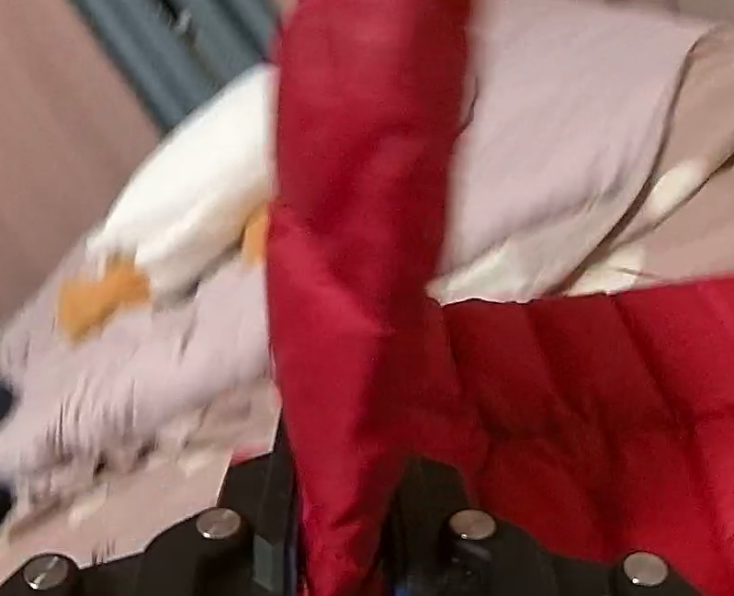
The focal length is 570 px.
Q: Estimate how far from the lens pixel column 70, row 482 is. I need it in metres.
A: 0.630 metres.
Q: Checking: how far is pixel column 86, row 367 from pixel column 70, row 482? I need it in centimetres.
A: 15.6 centimetres.
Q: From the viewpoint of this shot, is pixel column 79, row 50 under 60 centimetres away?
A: No.
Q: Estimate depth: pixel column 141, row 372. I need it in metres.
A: 0.595 metres.
